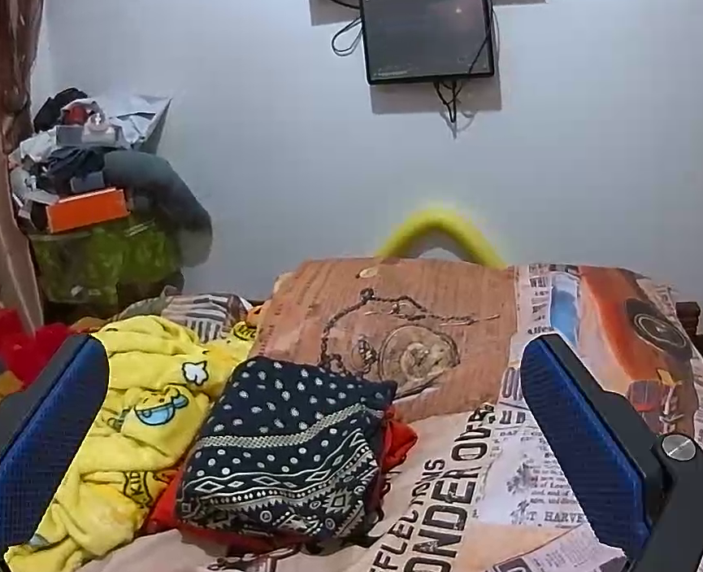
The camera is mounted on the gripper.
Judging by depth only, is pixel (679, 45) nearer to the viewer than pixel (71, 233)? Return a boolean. True
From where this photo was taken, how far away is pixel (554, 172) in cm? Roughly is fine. 143cm.
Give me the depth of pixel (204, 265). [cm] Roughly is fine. 195cm.
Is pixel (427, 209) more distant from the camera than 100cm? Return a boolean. True
